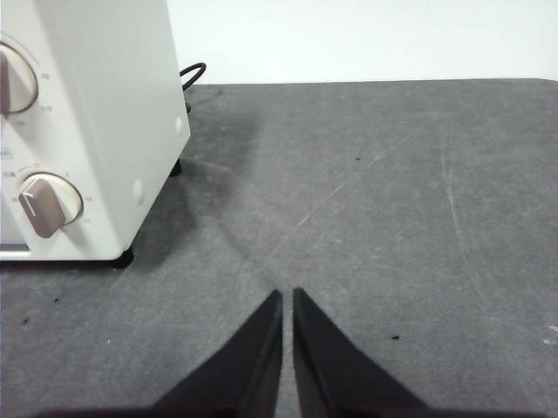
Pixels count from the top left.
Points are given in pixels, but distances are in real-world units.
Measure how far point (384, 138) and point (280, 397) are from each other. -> Approximately 34.6 centimetres.
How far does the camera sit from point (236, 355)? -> Approximately 8.2 centimetres.
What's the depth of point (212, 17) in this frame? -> Approximately 61.5 centimetres.
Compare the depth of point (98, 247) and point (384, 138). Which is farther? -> Point (384, 138).
